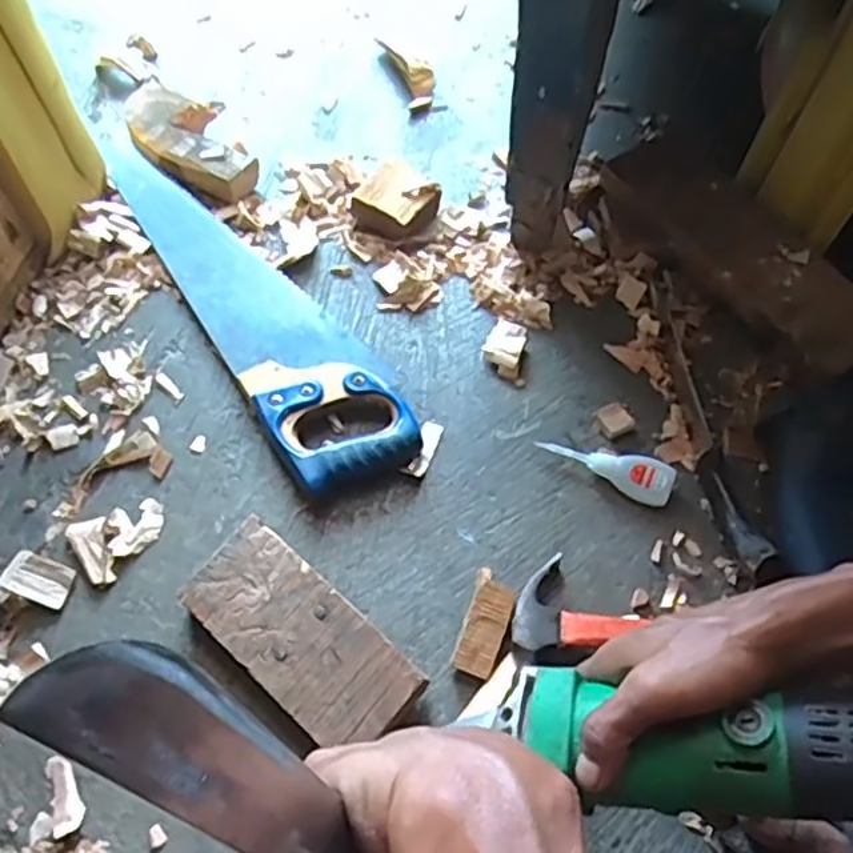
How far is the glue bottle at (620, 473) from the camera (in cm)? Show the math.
Endpoints: (535, 443), (670, 497)
True size ≈ 11.5 cm
Size in the image = √((670 - 535)² + (497 - 443)²) = 145 px
Focal length ≈ 790 px
Distance = focal length × true size / size in the image = 790 × 11.5 / 145 = 62.7 cm
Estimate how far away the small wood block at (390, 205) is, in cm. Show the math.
Endpoints: (361, 184), (428, 227)
True size ≈ 7.5 cm
Size in the image = √((428 - 361)² + (227 - 184)²) = 80 px
Distance = focal length × true size / size in the image = 790 × 7.5 / 80 = 74.1 cm
